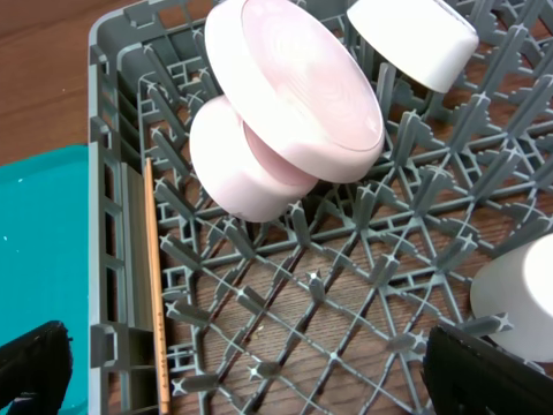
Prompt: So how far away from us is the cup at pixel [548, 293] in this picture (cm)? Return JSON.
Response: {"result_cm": 21.8}

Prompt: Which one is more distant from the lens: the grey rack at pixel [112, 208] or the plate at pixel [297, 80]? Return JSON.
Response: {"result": "grey rack"}

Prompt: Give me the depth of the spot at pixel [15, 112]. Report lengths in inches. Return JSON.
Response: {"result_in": 19.5}

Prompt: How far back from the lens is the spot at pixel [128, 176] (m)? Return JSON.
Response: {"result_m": 0.359}

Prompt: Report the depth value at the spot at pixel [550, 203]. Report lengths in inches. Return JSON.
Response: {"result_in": 13.6}

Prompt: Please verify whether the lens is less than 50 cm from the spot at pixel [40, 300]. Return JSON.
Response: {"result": true}

